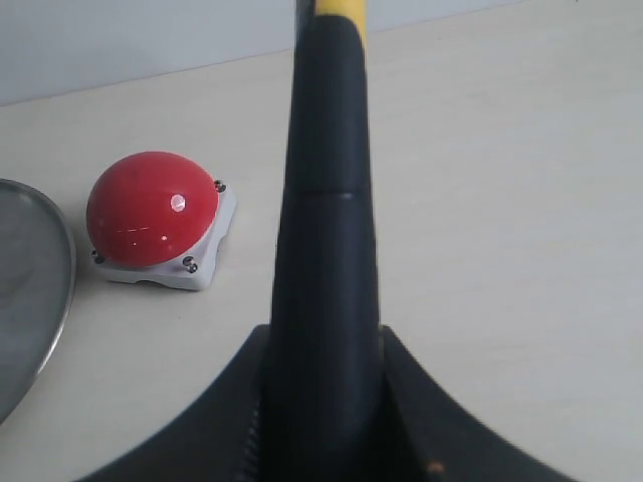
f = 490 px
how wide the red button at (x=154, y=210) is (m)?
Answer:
About 0.097 meters across.
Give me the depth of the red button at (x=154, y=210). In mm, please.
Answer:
Around 325 millimeters.
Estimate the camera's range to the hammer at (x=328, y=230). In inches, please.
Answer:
The depth is 3.6 inches.
